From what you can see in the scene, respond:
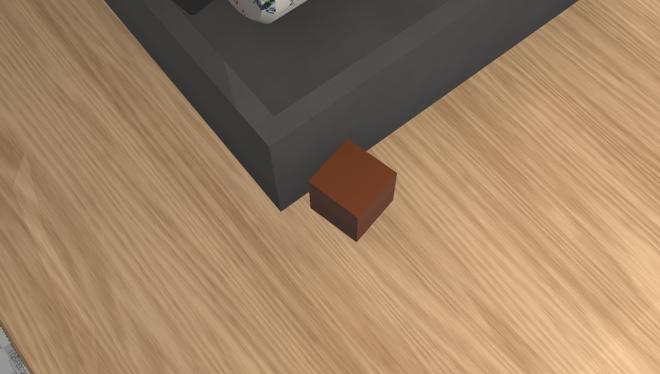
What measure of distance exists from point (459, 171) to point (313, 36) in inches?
5.09

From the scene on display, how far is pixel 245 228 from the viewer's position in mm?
407

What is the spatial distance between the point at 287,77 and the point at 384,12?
0.260 ft

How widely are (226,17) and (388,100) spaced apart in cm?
13.9

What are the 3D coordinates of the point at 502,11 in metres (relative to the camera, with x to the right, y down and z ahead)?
(0.097, -0.099, 0.407)

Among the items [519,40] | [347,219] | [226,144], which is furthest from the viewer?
[519,40]

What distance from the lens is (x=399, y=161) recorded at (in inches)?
16.73

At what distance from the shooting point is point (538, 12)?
445 mm

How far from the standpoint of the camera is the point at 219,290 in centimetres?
39.2

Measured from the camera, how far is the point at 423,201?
413 millimetres

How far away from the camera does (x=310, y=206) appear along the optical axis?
411 millimetres

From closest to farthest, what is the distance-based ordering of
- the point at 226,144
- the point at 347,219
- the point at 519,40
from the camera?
the point at 347,219
the point at 226,144
the point at 519,40

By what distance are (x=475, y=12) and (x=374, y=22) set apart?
0.096 metres

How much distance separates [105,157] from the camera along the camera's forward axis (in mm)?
429

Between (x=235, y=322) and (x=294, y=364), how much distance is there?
39 mm

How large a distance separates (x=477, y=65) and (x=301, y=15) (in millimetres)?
118

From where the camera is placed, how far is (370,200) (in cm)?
37.7

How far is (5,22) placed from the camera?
1.559 feet

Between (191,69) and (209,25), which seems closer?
(191,69)

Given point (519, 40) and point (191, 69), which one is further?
point (519, 40)

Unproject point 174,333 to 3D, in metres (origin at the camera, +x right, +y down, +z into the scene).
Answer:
(-0.082, 0.077, 0.381)

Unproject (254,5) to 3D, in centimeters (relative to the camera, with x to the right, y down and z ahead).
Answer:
(-4.6, -10.9, 43.4)
